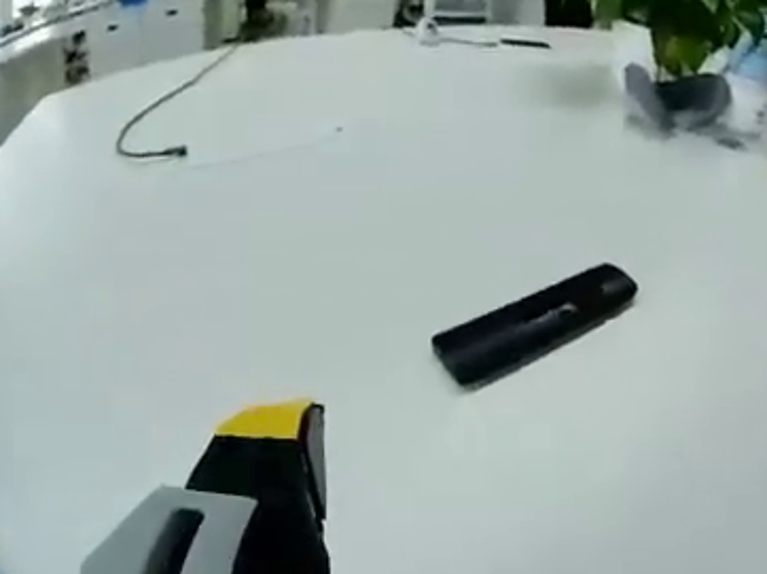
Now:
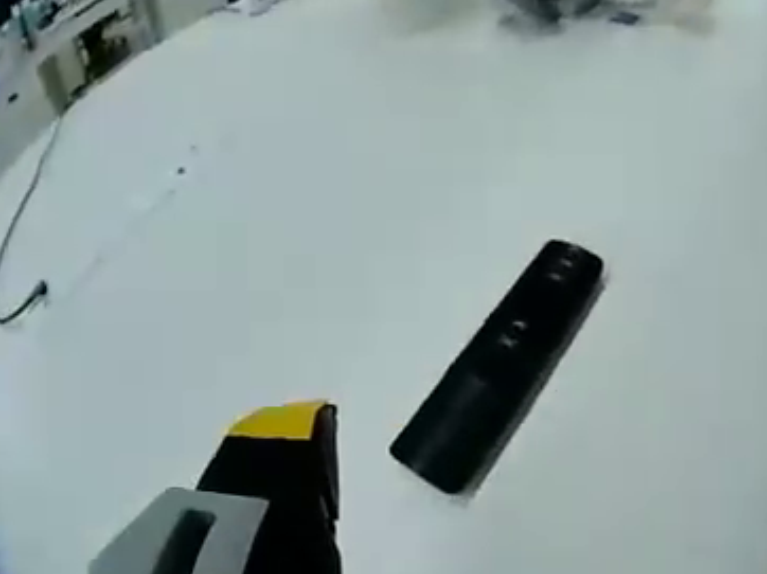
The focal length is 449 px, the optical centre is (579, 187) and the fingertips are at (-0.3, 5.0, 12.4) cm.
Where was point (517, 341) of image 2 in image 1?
[560, 316]
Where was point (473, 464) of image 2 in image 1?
[491, 369]
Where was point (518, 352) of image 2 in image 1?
[556, 317]
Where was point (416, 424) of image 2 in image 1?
[461, 331]
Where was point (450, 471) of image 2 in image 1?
[470, 370]
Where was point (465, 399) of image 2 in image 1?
[505, 330]
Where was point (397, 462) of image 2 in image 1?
[433, 351]
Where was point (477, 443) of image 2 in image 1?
[501, 359]
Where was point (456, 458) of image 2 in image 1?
[480, 365]
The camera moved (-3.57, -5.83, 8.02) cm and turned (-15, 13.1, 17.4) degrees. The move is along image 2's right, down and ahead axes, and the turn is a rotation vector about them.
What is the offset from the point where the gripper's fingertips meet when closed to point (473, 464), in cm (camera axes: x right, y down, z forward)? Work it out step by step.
In image 1: (491, 369)
Lens distortion: too large to triangulate
Estimated depth ≈ 16.4 cm
Right of the camera ≈ -4.6 cm
Down from the camera ≈ 12.0 cm
Offset = (right, down, depth) − fingertips = (-4.6, 12.0, 16.4) − (-0.3, 5.0, 12.4) = (-4.3, 7.0, 4.0) cm
Would closing now pinch that exact spot? no
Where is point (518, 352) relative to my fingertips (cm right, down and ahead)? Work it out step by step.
In image 1: (556, 317)
Lens distortion: small
Corrected for the turn = (556, 317) rotated by (15, -13.1, -17.4) degrees = (477, 216)
Shift in y = 216 − 352 = -136 px
Pixels from centre = 216 − 187 = 29 px
Depth = (focal length × move down − pixels from centre × move ahead) ÷ shift = (449 × (-5.83) − 29 × 8.02) ÷ (-136) = (-2617.67 − 232.58) ÷ (-136) = -2850.25 ÷ (-136) = 21.0 cm
Right of the camera ≈ -3.0 cm
Down from the camera ≈ 8.2 cm
Offset = (right, down, depth) − fingertips = (-3.0, 8.2, 21.0) − (-0.3, 5.0, 12.4) = (-2.7, 3.2, 8.6) cm
Would closing now pinch that exact spot? no
